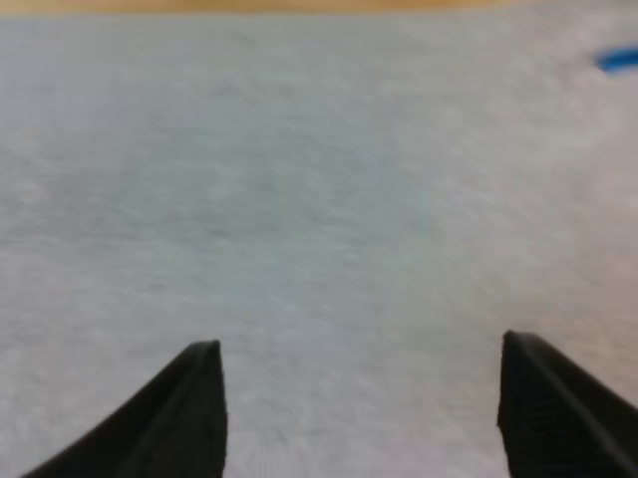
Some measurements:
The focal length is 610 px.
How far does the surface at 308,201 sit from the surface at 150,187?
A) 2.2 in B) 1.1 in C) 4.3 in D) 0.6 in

C

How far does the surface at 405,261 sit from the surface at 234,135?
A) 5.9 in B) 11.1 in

A

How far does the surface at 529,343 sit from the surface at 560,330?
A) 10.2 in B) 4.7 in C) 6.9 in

A

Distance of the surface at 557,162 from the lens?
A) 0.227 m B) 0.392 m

B

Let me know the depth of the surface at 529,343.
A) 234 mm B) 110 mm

B

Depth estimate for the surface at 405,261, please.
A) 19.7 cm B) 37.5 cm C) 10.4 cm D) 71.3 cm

B

